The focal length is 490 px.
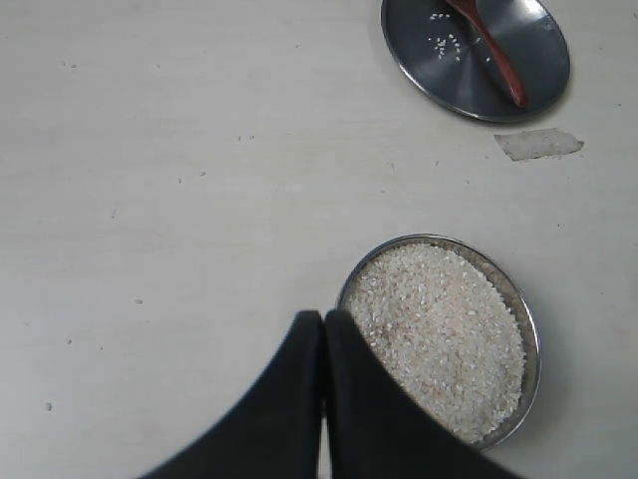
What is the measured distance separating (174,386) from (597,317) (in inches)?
13.52

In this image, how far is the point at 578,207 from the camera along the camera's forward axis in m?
0.459

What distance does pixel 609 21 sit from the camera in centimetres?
57.0

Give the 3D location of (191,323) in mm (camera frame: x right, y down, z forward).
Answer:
(-90, 77, 355)

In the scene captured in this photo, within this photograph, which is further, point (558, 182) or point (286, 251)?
point (558, 182)

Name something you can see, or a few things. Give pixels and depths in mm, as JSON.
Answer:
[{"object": "bowl", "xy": [525, 317], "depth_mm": 344}]

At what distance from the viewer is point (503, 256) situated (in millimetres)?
424

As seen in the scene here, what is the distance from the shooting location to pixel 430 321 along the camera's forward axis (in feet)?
1.134

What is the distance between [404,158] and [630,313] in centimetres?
23.4

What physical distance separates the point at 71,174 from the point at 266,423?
36.6 cm

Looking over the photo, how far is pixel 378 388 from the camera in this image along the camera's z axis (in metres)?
0.081

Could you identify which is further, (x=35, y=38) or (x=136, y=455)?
(x=35, y=38)

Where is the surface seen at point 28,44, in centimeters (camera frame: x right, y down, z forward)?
(-24.4, -14.6, 41.8)

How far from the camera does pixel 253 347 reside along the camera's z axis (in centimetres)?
35.6

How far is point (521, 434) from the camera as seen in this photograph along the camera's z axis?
0.366 m

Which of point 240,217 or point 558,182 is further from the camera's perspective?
point 558,182

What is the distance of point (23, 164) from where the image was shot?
1.240ft

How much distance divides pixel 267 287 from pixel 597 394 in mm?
272
